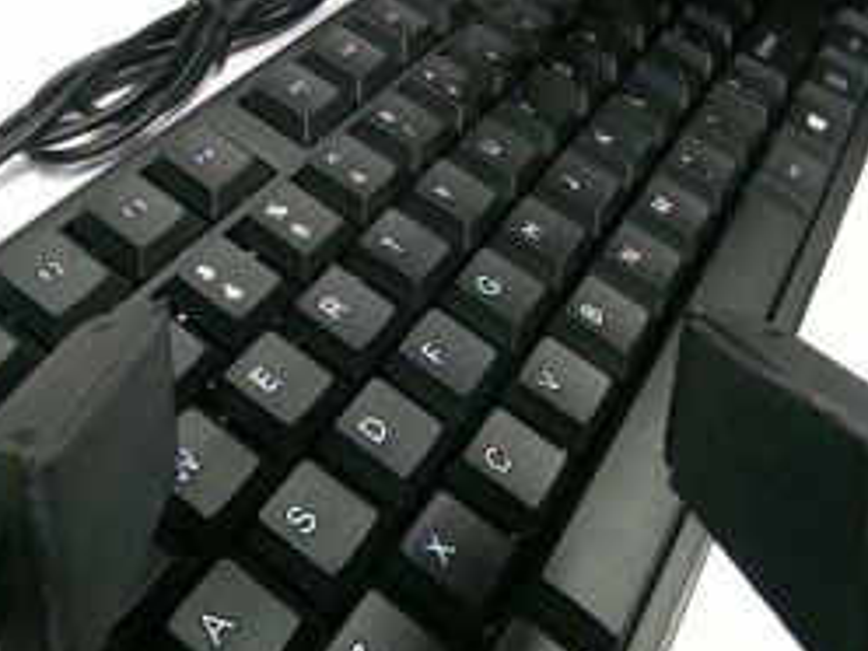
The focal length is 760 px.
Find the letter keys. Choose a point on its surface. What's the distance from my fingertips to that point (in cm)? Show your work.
Where the fingertips would meet: pixel (421, 354), depth: about 11.4 cm
Letter keys: pixel (491, 288), depth: about 14.3 cm
Forward = object depth - fingertip depth = 14.3 - 11.4 = 2.9 cm
Right of the fingertips: about 1.6 cm
Down from the fingertips: about -1.0 cm
Total distance = sqrt(forward^2 + right^2 + down^2) = sqrt(2.9^2 + 1.6^2 + (-1.0)^2) = 3.5 cm
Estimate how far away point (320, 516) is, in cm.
11.3
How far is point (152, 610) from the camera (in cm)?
10.4
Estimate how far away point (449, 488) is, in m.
0.121
